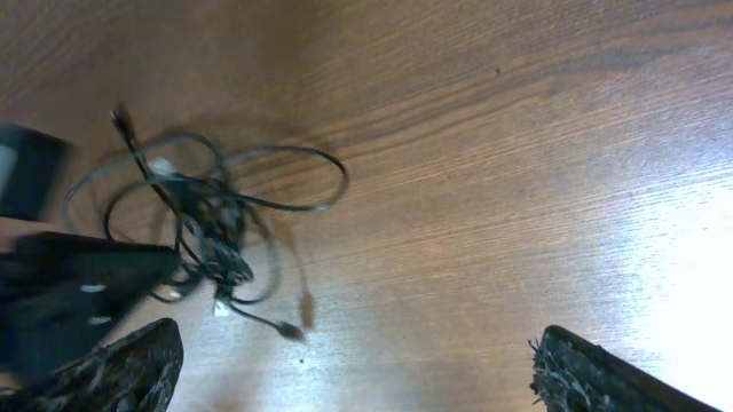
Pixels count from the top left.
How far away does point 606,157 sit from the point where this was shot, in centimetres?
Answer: Roughly 22.2 cm.
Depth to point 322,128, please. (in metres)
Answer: Close to 0.274 m.
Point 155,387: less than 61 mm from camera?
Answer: No
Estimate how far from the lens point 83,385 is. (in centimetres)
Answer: It's 6.3 cm away.
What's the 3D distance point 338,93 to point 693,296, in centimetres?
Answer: About 26.6 cm, straight-line.
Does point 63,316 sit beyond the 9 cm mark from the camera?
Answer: Yes
